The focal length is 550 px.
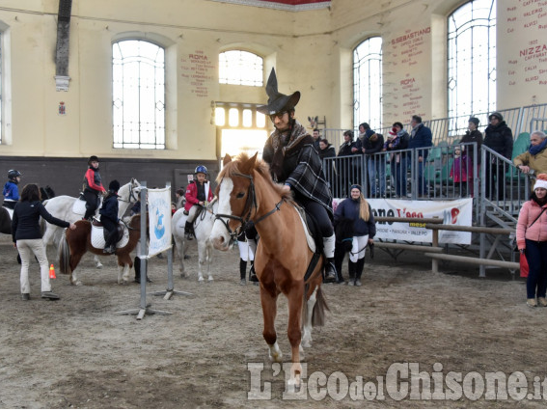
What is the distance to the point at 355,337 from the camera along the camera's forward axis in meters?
6.36

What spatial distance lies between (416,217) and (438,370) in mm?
6864

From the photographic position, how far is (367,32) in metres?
18.7

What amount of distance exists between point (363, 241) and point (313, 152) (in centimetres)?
523

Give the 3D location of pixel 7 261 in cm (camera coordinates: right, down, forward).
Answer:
(-665, 142, 1356)

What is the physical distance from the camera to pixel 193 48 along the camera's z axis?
64.1 feet

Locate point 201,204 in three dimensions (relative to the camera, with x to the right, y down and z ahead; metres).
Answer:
(-1.43, -0.02, 10.84)

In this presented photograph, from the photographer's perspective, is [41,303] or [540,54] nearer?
[41,303]

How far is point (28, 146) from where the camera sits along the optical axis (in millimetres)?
17586

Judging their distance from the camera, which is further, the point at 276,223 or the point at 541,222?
the point at 541,222

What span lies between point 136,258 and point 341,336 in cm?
518

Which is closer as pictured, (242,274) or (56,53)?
(242,274)

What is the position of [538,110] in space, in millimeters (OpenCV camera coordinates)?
(6007, -2142, 12552)

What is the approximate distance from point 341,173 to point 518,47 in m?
5.39

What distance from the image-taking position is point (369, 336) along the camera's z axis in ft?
21.0

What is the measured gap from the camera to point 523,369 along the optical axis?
516 cm

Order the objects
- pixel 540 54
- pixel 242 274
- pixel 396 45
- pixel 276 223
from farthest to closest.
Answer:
pixel 396 45
pixel 540 54
pixel 242 274
pixel 276 223

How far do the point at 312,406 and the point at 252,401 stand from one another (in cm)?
47

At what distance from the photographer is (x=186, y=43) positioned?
19454 mm

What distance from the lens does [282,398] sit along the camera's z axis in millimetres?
4350

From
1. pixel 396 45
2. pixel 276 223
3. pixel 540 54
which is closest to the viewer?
pixel 276 223

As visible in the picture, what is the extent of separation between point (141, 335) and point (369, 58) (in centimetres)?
1511

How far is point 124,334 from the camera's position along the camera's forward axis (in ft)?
21.3
